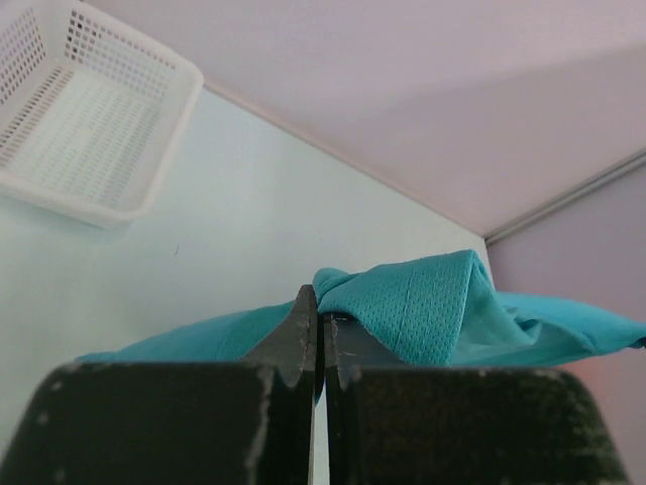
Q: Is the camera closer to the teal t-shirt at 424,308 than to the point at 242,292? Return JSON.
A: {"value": true}
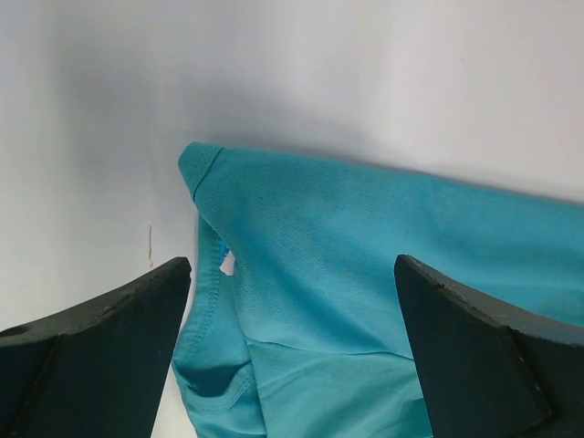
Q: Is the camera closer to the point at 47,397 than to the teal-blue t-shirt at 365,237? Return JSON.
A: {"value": true}
